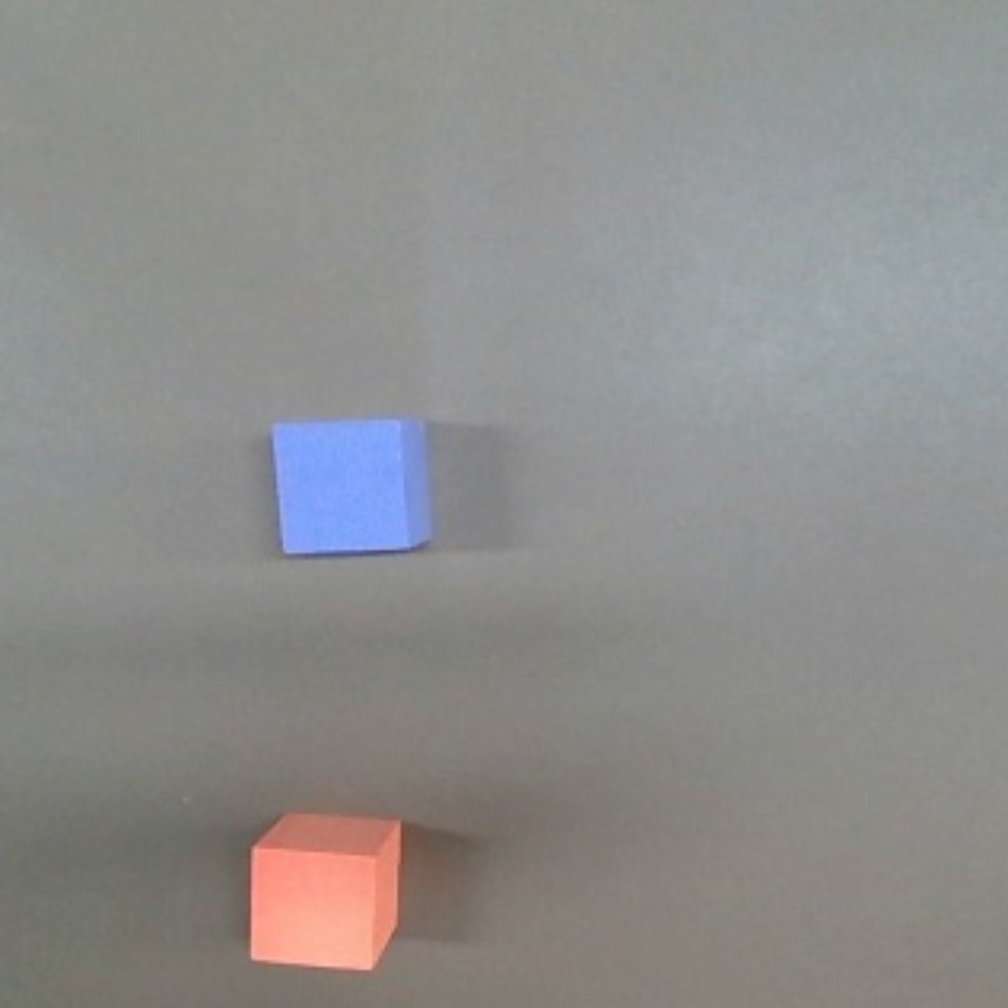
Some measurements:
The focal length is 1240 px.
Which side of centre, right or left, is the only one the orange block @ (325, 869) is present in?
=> left
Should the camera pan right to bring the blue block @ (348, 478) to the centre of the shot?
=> no
